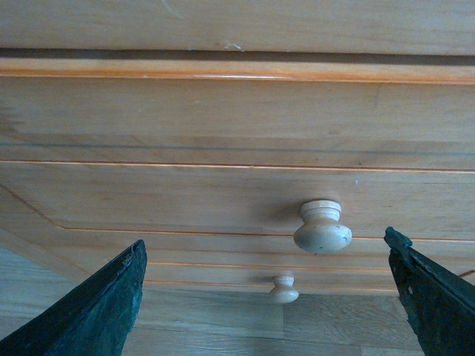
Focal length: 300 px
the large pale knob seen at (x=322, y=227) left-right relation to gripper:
Right
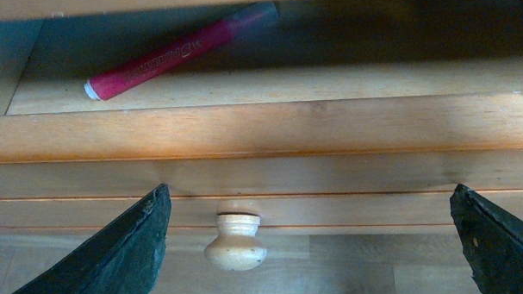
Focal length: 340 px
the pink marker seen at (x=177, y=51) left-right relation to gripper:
Left
